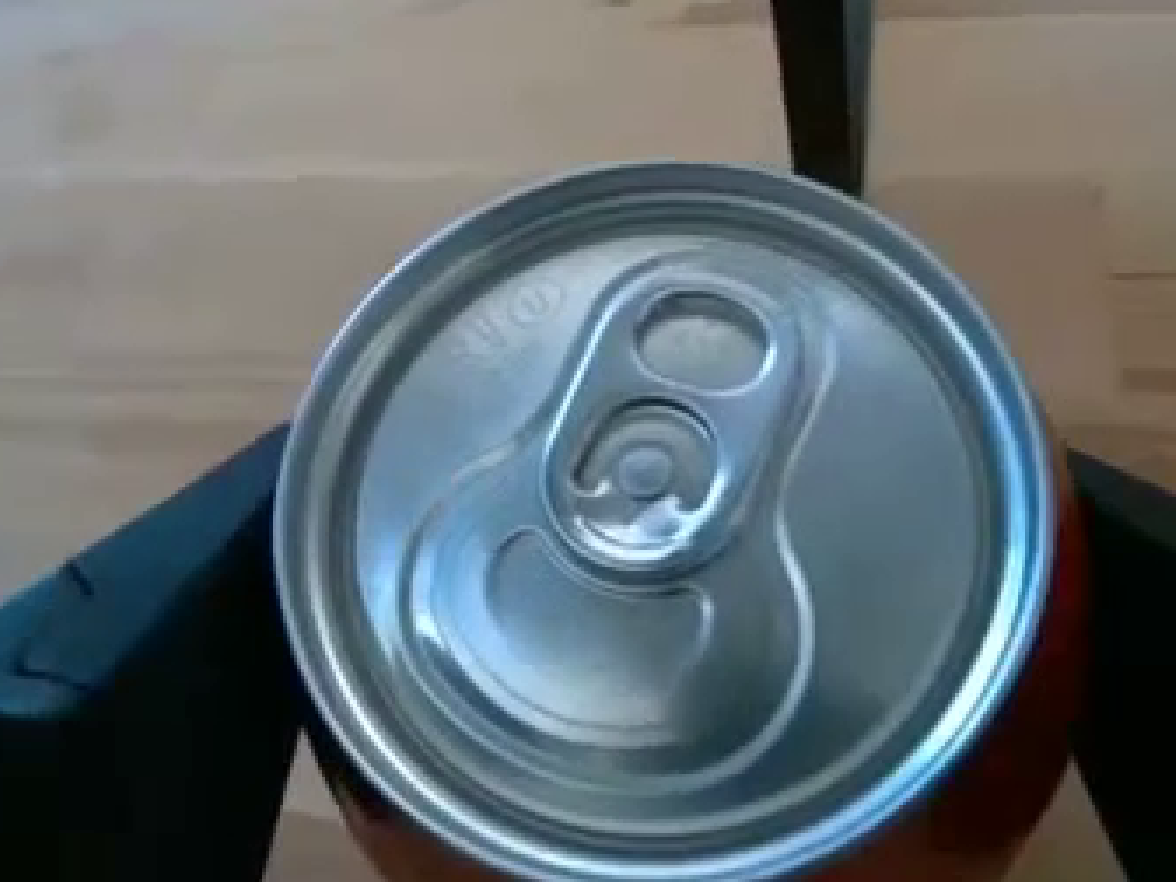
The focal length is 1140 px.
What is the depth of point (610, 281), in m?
0.092
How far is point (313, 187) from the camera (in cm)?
27.3
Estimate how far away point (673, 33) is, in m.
0.272
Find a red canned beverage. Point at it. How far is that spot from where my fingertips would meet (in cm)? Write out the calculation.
Where the fingertips would meet: pixel (695, 484), depth ≈ 10.9 cm
Red canned beverage: pixel (684, 554), depth ≈ 7.9 cm
Forward = object depth - fingertip depth = 7.9 - 10.9 = -3.0 cm
Right of the fingertips ≈ -0.4 cm
Down from the fingertips ≈ 0.0 cm
Straight-line distance = √(forward² + right² + down²) = √((-3.0)² + (-0.4)² + 0.0²) = 3.0 cm
